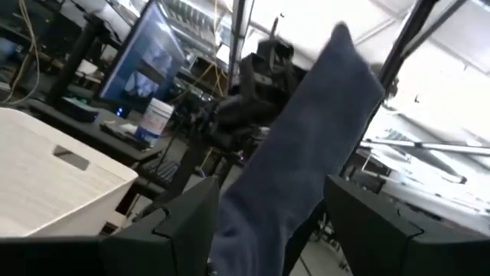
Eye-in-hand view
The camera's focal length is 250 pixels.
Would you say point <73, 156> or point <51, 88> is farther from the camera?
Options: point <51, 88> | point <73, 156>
point <51, 88>

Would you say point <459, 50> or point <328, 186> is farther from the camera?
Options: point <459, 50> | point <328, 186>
point <459, 50>

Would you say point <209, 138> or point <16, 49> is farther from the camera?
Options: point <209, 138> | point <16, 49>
point <16, 49>

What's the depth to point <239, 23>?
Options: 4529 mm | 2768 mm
2768 mm

